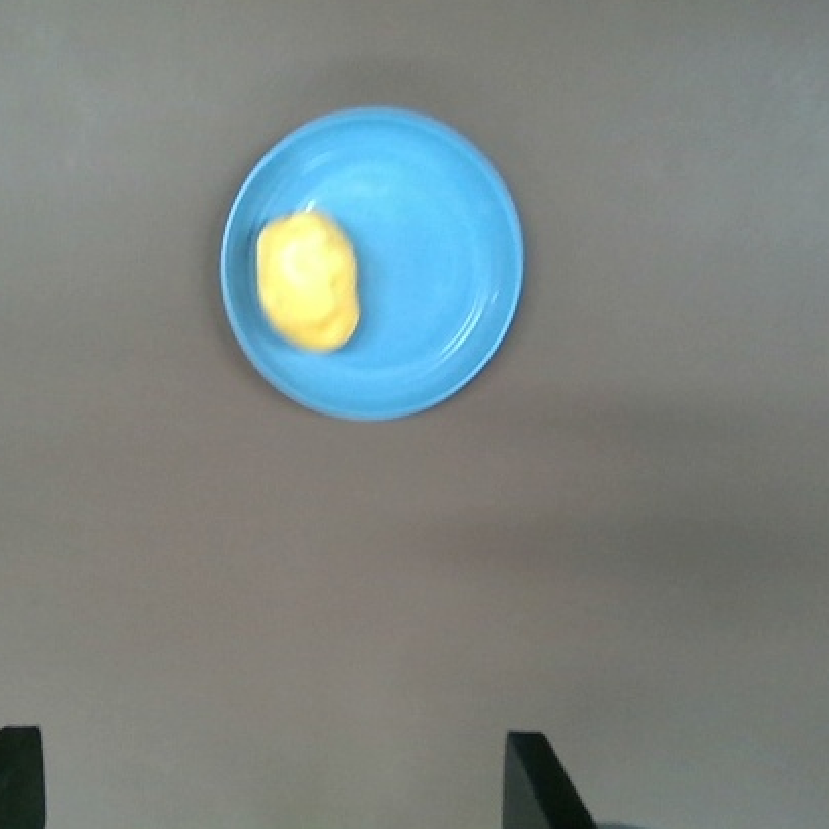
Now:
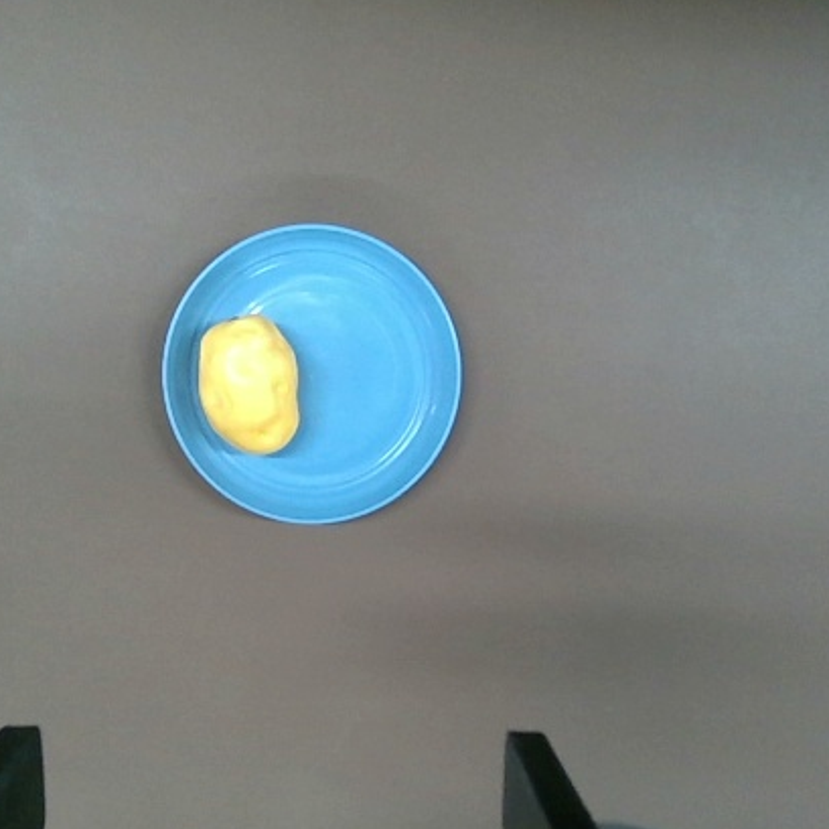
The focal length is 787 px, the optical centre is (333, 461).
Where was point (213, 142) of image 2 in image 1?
[260, 28]
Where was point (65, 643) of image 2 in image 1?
[143, 541]
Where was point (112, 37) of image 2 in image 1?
out of view
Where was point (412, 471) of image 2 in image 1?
[474, 362]
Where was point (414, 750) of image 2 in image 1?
[480, 634]
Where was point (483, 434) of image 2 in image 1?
[546, 322]
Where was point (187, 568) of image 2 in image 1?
[255, 466]
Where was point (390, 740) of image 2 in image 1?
[457, 625]
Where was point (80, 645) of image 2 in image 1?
[157, 542]
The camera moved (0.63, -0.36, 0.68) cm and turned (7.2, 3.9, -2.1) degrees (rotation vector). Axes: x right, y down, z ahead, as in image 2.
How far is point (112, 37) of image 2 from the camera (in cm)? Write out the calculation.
Same point in image 1: out of view, so can't triangulate
Estimated depth: about 50.6 cm
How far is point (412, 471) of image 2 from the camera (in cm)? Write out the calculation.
Same point in image 1: (474, 362)
Lens distortion: small
Corrected for the turn = (474, 362) rotated by (-7.2, -3.9, 2.1) degrees = (420, 466)
Parallax in x = 420 - 412 = 8 px, too small to triangulate
Estimated depth: about 54.1 cm
